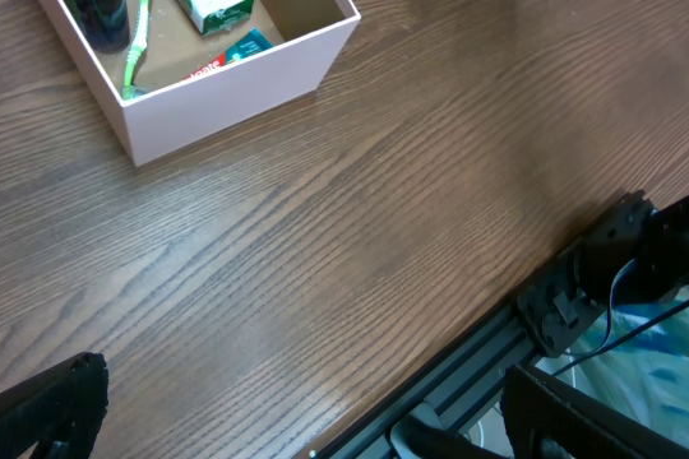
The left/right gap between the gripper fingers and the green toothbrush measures 135 millimeters left.
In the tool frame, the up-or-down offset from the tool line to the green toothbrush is 67 millimeters up.
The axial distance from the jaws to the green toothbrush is 310 millimeters.
